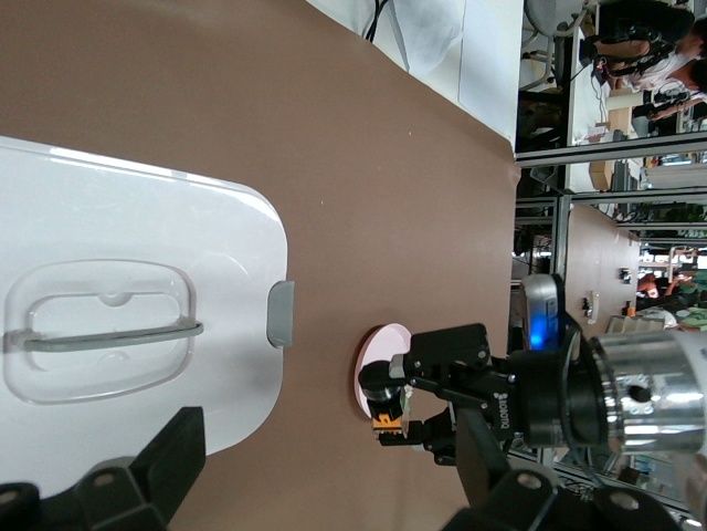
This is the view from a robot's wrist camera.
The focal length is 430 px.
less depth (the spot at pixel 202,438 vs the spot at pixel 376,444) = The spot at pixel 202,438
the spot at pixel 219,187 camera depth = 35.9 centimeters
depth of the spot at pixel 460,202 = 102.9 centimeters
distance camera to the spot at pixel 611,225 = 243.4 centimeters
larger camera distance the spot at pixel 396,208 or the spot at pixel 461,303 = The spot at pixel 461,303
line length the spot at pixel 461,303 to the spot at pixel 219,187 = 81.0 centimeters
